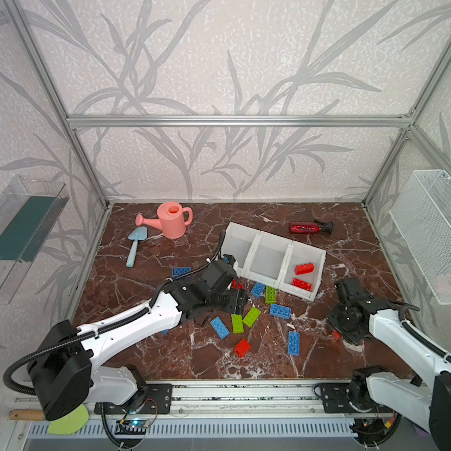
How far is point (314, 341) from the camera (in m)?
0.852
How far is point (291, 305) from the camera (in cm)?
92.7
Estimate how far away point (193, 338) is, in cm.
85.8
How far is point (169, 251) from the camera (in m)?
1.064
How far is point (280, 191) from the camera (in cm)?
123.8
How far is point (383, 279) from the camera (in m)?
0.987
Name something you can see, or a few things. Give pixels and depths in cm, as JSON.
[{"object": "red lego", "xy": [243, 346], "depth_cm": 81.6}, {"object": "blue lego", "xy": [276, 310], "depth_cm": 89.7}, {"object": "blue lego", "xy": [294, 337], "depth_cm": 84.0}, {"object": "green lego under bins", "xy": [270, 292], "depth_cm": 93.5}, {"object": "green lego centre tilted", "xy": [251, 317], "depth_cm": 89.3}, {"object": "pink watering can", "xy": [173, 219], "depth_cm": 102.6}]
